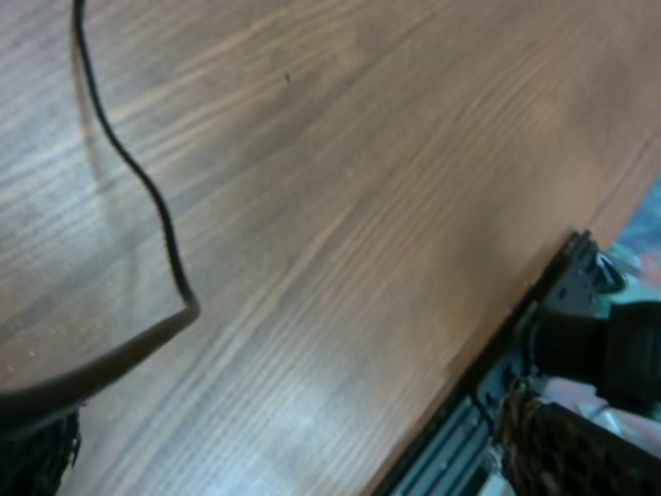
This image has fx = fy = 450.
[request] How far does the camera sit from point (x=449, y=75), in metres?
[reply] Depth: 0.453 m.
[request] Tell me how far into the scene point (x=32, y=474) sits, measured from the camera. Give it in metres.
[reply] It's 0.078 m away.
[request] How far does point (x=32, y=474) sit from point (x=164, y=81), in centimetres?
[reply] Around 28.6 cm, point to point.
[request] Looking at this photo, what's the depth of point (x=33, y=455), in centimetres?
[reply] 7.7 cm or so.
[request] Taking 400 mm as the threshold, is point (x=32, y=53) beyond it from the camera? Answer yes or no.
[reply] no
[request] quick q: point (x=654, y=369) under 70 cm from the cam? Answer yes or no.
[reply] yes
